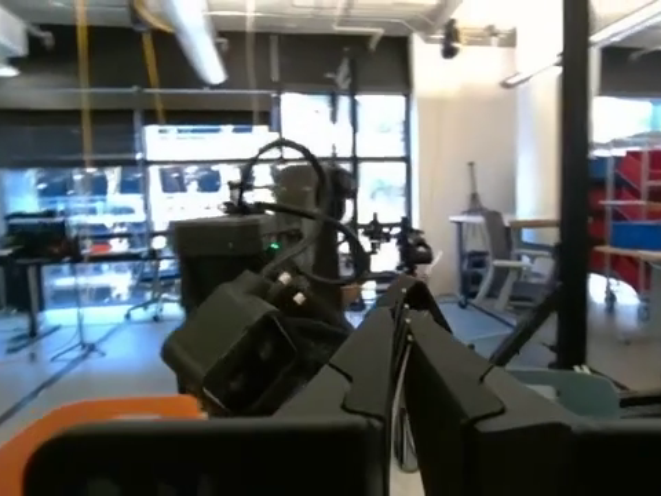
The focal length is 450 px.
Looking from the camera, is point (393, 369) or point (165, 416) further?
point (165, 416)

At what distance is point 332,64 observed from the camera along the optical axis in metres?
4.175

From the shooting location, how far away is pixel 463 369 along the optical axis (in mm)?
72

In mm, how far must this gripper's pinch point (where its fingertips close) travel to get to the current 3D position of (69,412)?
589

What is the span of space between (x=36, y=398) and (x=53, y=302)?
1556 millimetres

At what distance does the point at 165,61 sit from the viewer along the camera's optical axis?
4048 mm

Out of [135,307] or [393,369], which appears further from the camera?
[135,307]

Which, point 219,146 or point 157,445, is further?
point 219,146

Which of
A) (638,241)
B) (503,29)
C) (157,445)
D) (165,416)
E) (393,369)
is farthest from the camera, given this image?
(503,29)

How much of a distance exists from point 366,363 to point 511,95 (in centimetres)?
456.2

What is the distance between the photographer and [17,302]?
12.589 ft

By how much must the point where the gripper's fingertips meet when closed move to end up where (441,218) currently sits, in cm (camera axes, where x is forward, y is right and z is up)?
(393.5, 100.6, 29.0)

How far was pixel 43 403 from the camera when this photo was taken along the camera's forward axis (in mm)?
2542

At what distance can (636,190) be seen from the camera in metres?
3.468

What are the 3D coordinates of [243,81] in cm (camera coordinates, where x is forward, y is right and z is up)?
(411.2, -78.7, 150.9)

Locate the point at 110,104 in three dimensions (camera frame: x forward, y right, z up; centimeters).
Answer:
(399.9, -191.3, 125.8)

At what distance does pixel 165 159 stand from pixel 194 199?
1.451ft

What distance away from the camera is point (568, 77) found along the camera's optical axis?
65.0 centimetres

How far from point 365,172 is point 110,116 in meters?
2.298

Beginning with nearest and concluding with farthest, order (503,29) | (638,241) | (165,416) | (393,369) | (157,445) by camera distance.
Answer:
(157,445) < (393,369) < (165,416) < (638,241) < (503,29)

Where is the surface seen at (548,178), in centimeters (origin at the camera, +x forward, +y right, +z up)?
(369.3, 186.4, 59.2)

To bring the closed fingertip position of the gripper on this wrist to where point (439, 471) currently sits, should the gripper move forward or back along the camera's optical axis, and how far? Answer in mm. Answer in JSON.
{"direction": "back", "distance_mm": 37}

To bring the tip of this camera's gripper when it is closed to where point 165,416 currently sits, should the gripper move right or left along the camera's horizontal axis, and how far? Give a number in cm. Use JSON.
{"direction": "left", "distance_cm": 22.6}

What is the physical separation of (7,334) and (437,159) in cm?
394.0

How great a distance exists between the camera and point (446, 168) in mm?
4057

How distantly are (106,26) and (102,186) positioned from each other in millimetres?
1402

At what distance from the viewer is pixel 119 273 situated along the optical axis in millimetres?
3925
